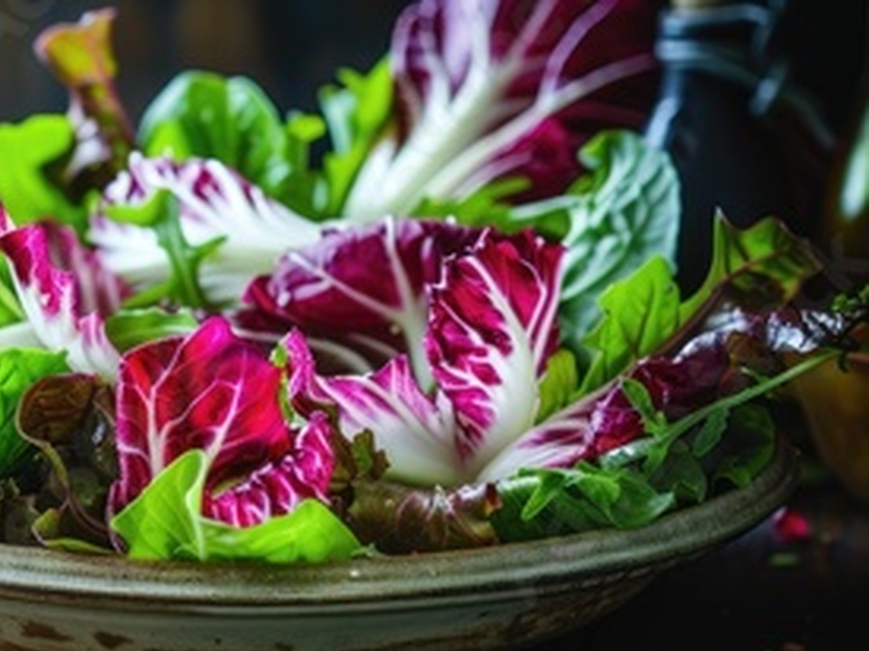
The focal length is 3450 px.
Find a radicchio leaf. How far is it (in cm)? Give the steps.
Pixel: (459, 368)
Opposite edges: (387, 456), (560, 248)
Apparent size = √((560 − 387)² + (456 − 248)²) = 271 px
Actual size ≈ 6.9 cm
Depth = focal length × actual size ÷ apparent size = 3450 × 6.9 ÷ 271 = 87.8 cm
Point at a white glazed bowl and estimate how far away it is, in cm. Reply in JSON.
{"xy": [238, 598], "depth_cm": 82.3}
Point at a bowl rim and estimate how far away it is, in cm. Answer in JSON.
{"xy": [232, 579], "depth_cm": 82.7}
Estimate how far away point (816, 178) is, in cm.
108.9
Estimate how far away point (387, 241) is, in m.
0.909
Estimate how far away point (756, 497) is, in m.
0.877
